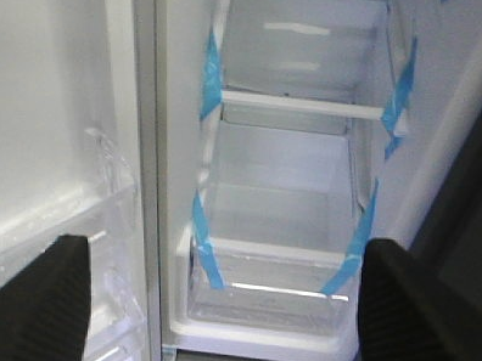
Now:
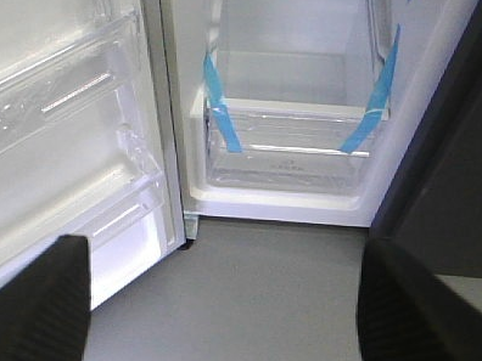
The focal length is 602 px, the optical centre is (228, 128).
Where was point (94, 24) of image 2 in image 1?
[96, 189]
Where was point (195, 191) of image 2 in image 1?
[175, 325]
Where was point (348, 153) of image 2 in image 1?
[328, 296]
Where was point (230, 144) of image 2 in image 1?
[213, 280]
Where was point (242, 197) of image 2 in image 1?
[222, 333]
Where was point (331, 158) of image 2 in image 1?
[311, 299]
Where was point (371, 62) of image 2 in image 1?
[352, 207]
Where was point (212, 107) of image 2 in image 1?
[197, 245]
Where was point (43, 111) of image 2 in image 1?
hidden
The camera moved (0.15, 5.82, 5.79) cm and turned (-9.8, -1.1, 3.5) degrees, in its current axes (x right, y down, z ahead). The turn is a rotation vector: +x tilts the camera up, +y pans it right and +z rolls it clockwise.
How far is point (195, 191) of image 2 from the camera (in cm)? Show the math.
Match in image 1: (175, 325)
Lens distortion: small
Without the rotation = (175, 325) rotated by (9.8, 1.1, -3.5) degrees = (197, 218)
Disparity in y = 218 - 191 = 27 px
Pixels from centre = 218 - 128 = 90 px
Depth = (focal length * move down - pixels from centre * move ahead) / disparity = (602 * 5.82 - 90 * 5.79) / 27 = (3503.64 - 521.1) / 27 = 2982.54 / 27 = 110.5 cm
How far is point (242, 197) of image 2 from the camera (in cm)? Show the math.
Match in image 1: (222, 333)
Lens distortion: small
Without the rotation = (222, 333) rotated by (9.8, 1.1, -3.5) degrees = (243, 223)
Disparity in y = 223 - 197 = 26 px
Pixels from centre = 223 - 128 = 95 px
Depth = (focal length * move down - pixels from centre * move ahead) / disparity = (602 * 5.82 - 95 * 5.79) / 26 = (3503.64 - 550.05) / 26 = 2953.59 / 26 = 113.6 cm
